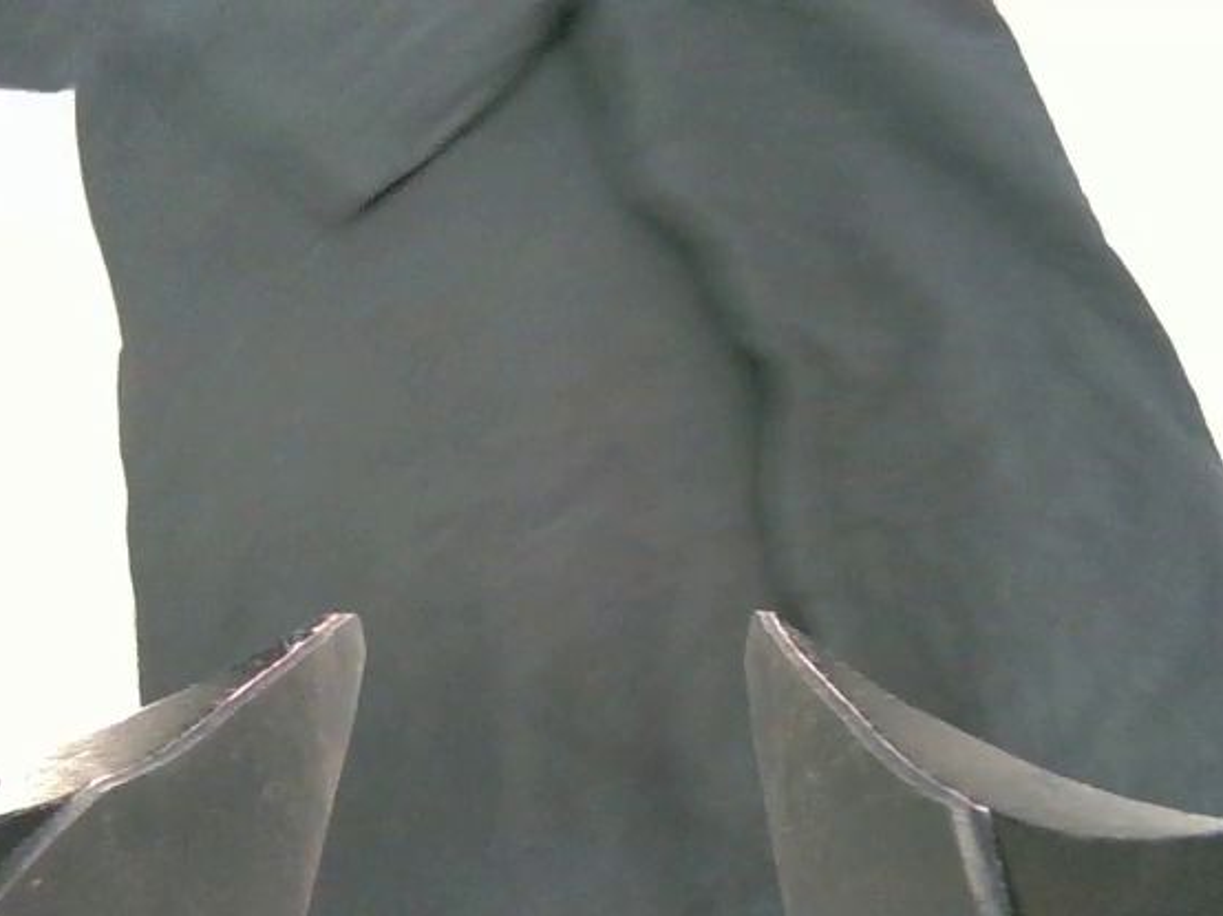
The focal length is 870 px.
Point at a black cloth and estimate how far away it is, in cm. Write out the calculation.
Location: (570, 336)
Edge pixels: (139, 614), (1091, 217)
Size in pixels = sqrt((1091 - 139)**2 + (614 - 217)**2) = 1031 px
True size ~ 33.6 cm
Distance = focal length * true size / size in pixels = 870 * 33.6 / 1031 = 28.4 cm
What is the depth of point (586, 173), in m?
0.290
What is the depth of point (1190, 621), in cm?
26.7
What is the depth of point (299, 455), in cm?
27.2
